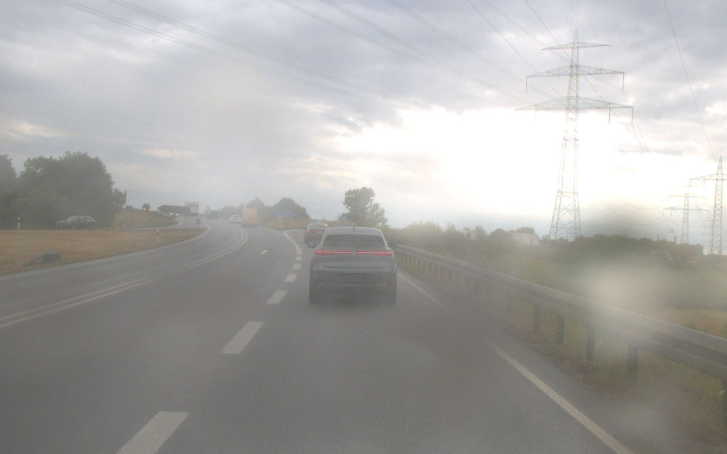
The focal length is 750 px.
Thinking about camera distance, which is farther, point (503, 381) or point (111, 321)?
point (111, 321)

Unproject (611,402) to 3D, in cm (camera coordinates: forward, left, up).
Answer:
(667, -223, -150)

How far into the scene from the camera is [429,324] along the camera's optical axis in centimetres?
1209

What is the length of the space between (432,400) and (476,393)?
0.52 metres

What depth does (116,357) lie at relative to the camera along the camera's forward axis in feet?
29.0

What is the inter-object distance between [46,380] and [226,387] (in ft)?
6.11

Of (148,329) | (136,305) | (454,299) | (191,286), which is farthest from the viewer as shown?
(191,286)

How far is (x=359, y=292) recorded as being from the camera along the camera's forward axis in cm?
1376

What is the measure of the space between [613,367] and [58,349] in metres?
6.73

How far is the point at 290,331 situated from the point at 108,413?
16.5ft

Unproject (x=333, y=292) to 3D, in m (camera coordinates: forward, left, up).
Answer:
(13.74, 0.55, -1.14)

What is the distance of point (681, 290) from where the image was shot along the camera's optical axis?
1962 inches

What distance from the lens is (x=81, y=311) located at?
13568mm

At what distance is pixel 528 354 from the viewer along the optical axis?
923 cm

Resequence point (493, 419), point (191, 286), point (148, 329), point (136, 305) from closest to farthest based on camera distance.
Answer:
point (493, 419) < point (148, 329) < point (136, 305) < point (191, 286)

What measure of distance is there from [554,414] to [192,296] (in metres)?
11.5

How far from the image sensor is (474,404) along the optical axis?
6.64 m

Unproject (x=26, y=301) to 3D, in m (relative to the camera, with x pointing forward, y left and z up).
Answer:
(15.32, 6.80, -1.44)

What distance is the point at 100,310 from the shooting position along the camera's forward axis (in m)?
14.0

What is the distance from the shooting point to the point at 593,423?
5915 millimetres

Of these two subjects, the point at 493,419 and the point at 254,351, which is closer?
the point at 493,419

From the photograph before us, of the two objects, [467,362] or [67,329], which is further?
[67,329]

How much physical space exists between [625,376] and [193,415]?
14.5 ft
